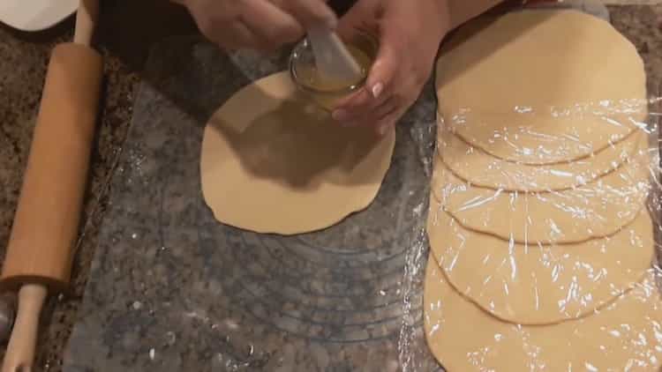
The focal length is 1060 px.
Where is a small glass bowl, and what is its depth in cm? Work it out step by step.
Pixel: (309, 63)
Edges: (295, 85), (378, 48)
Size in pixels = √((378 - 295)² + (85 - 48)²) = 91 px
True size ≈ 9.0 cm
Distance = focal length · true size / size in pixels = 1060 · 9.0 / 91 = 104.8 cm
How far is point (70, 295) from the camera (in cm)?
104.9
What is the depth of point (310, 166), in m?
1.069
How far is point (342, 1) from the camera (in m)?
1.165
